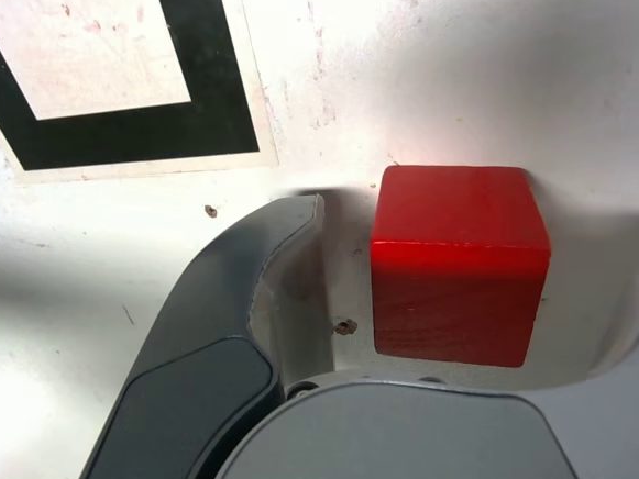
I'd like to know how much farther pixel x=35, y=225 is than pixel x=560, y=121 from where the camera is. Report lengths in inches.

2.6

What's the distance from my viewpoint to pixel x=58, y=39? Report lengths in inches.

5.1

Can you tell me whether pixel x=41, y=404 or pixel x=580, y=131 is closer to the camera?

pixel x=580, y=131

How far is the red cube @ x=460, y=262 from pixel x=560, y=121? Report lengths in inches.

2.0

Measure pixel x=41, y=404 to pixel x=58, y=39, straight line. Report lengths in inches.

9.6

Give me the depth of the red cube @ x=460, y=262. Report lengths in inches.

3.9

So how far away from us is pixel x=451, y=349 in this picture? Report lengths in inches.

4.5

